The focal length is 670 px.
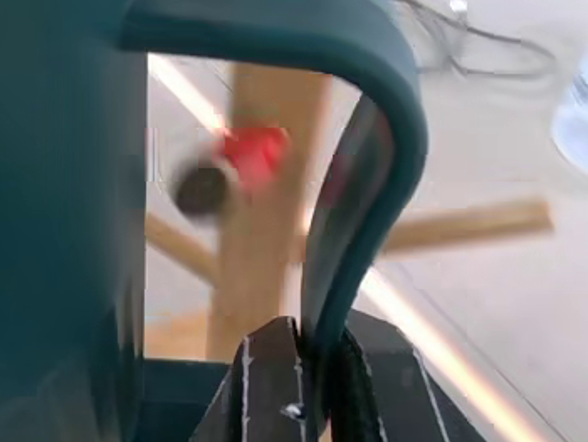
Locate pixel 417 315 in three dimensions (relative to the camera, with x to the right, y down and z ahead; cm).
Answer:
(6.1, 4.7, 33.4)

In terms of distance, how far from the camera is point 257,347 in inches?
3.14

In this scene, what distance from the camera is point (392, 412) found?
7.0 cm

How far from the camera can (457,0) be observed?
59.9 cm

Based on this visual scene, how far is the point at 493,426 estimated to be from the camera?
0.968ft

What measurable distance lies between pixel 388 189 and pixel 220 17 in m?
0.02

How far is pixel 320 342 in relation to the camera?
82 mm

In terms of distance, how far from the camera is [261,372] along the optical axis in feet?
0.25

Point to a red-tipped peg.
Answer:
(247, 155)

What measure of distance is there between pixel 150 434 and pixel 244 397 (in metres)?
0.04

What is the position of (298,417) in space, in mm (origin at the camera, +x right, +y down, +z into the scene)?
(0, 21, 69)

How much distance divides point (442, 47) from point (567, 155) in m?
0.14

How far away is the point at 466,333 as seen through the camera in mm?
331

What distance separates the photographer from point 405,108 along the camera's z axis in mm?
66
